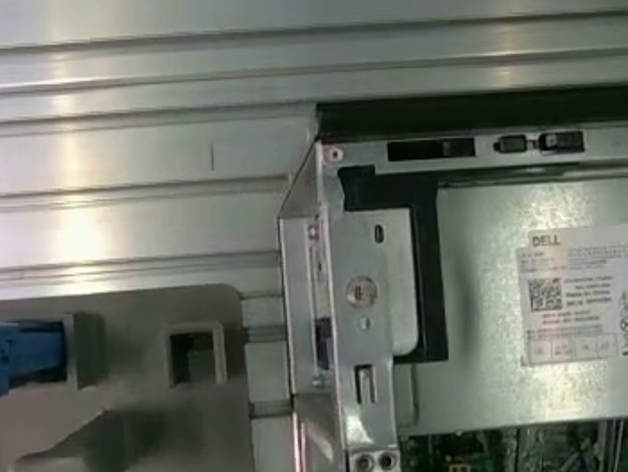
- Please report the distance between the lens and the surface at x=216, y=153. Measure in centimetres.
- 38.5 centimetres
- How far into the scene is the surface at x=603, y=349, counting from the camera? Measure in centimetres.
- 23.0 centimetres
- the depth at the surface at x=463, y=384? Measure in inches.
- 8.8 inches
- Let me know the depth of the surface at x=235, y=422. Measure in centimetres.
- 36.2 centimetres
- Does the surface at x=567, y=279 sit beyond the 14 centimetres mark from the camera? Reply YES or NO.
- YES
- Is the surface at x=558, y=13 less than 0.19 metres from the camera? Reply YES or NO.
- NO
